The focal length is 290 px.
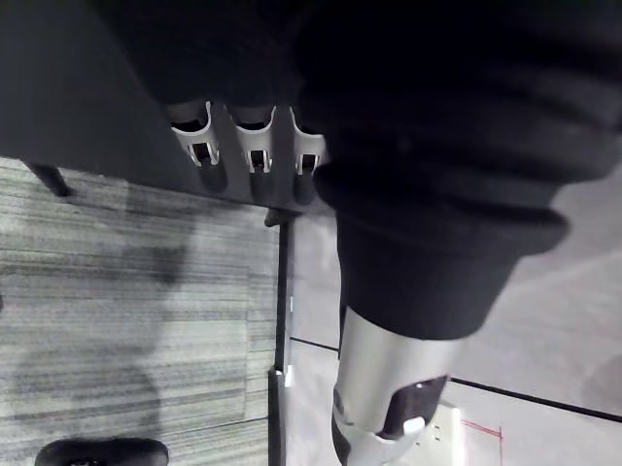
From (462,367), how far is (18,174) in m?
0.70

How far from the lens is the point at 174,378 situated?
549 mm

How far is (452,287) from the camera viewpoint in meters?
0.07

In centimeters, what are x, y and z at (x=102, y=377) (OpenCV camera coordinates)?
(-36.7, 23.0, 49.4)

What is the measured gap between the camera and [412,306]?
6.9 cm

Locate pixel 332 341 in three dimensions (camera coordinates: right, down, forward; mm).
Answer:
(22, 162, 474)

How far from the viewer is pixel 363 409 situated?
0.09 meters

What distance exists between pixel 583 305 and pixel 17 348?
2.328ft

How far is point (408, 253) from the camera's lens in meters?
0.06

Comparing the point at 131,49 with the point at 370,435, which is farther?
the point at 370,435

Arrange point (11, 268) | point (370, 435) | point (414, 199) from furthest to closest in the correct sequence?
point (11, 268) > point (370, 435) > point (414, 199)

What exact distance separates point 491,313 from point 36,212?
26.29 inches

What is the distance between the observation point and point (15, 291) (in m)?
0.45

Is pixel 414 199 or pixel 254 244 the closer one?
pixel 414 199

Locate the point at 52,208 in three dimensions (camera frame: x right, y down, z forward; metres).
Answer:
(-0.449, -0.056, 0.491)

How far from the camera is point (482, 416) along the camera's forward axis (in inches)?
10.32

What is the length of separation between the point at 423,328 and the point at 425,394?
0.02 metres

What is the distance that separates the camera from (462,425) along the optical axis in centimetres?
27.6

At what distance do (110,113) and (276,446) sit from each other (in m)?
0.66

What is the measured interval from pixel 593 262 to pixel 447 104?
0.24m

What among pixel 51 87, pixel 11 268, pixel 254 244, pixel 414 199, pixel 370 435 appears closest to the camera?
pixel 414 199

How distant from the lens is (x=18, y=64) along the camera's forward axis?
0.13 meters

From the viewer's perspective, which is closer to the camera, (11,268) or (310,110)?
(310,110)
